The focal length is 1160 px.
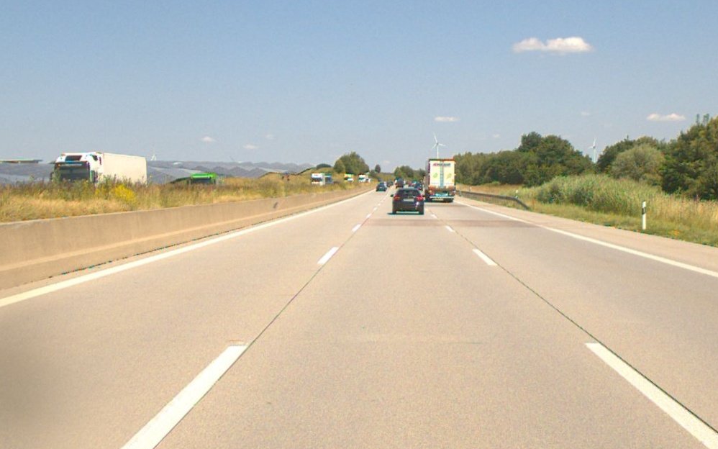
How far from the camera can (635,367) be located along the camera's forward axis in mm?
9955

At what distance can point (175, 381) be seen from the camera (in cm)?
935

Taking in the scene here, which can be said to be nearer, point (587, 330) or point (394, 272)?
point (587, 330)

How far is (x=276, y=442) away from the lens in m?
7.01

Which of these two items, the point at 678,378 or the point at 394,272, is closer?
the point at 678,378

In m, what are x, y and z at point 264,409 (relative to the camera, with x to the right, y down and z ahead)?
(-0.65, 1.21, 8.12)

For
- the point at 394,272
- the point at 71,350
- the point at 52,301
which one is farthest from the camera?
the point at 394,272

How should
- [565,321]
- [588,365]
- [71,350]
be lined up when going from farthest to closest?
[565,321], [71,350], [588,365]

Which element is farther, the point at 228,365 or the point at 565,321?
the point at 565,321

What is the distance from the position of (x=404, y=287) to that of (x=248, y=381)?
878 cm

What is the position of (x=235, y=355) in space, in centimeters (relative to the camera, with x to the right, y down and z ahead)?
(-112, 113, 1069)

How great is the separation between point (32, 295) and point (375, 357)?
735 centimetres

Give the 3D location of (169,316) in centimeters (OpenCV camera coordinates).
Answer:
(-222, 102, 1385)

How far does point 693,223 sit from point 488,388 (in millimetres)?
35656

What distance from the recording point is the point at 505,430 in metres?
7.39

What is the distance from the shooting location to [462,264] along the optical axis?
2318cm

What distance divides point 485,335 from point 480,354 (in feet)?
4.12

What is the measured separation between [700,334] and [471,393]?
465 cm

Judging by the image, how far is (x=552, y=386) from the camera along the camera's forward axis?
9061 millimetres

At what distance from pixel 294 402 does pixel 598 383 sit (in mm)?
2466

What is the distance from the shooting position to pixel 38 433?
7413mm

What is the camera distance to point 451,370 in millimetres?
9883

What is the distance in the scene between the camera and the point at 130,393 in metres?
8.71
